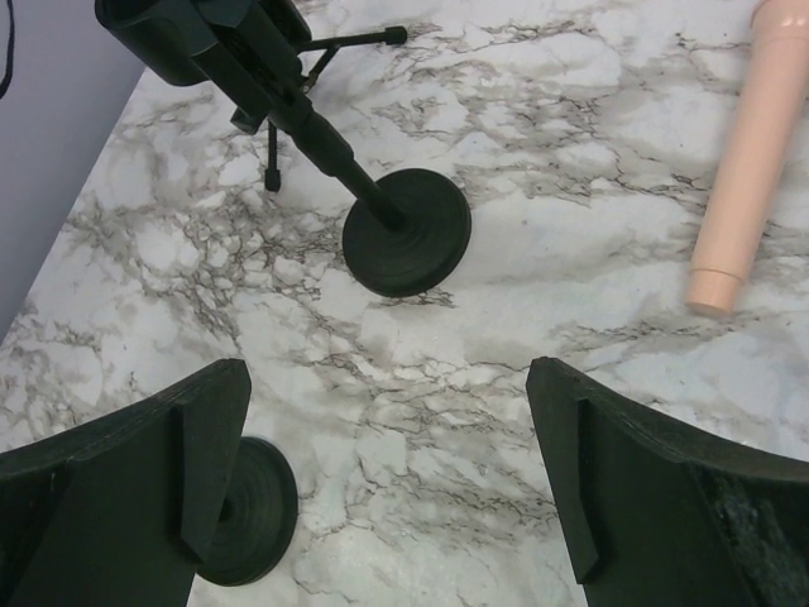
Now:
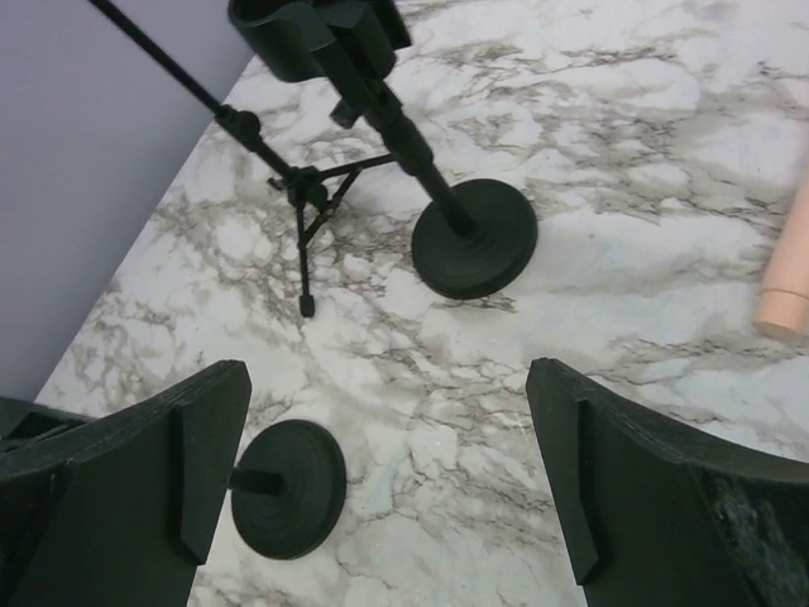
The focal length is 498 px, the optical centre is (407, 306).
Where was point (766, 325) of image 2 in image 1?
[698, 305]
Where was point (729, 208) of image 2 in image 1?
[657, 185]
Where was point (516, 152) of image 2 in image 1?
[443, 137]
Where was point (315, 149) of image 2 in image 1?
[235, 144]
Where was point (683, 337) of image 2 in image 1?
[620, 321]
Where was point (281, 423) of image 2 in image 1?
hidden
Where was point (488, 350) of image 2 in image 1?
[430, 349]
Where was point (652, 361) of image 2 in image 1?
[592, 347]
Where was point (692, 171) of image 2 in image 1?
[618, 149]
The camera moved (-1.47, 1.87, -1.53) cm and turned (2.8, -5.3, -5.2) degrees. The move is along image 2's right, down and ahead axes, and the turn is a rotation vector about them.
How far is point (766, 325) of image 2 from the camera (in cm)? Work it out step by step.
In image 1: (698, 305)
Lens distortion: small
Without the rotation = (698, 305) rotated by (-2.8, 5.3, 5.2) degrees = (762, 360)
Shift in y = 360 - 325 = 35 px
Pixels from centre = 360 - 306 = 54 px
Depth = (focal length * move down - pixels from centre * move ahead) / shift = (498 * 1.87 - 54 * (-1.53)) / 35 = (931.26 - (-82.62)) / 35 = 1013.88 / 35 = 29.0 cm
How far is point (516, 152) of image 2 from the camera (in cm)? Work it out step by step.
In image 1: (443, 137)
Lens distortion: small
Without the rotation = (443, 137) rotated by (-2.8, 5.3, 5.2) degrees = (503, 168)
Shift in y = 168 - 152 = 16 px
Pixels from centre = 168 - 306 = -138 px
Depth = (focal length * move down - pixels from centre * move ahead) / shift = (498 * 1.87 - (-138) * (-1.53)) / 16 = (931.26 - 211.14) / 16 = 720.12 / 16 = 45.0 cm
